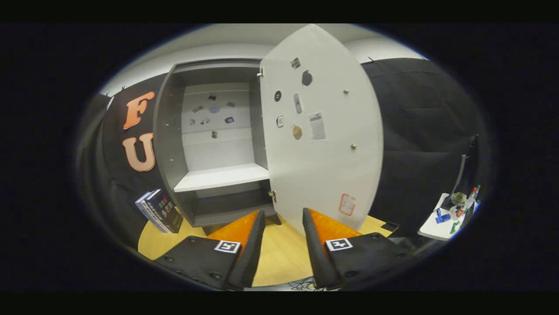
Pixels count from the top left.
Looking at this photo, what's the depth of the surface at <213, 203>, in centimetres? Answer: 68.4
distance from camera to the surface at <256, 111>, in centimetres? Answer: 60.9
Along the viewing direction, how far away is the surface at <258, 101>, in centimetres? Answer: 56.4
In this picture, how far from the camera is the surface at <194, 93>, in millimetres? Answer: 553
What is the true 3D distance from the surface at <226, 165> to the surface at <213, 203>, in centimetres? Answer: 25.2
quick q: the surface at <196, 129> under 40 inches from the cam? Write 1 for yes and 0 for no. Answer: 1
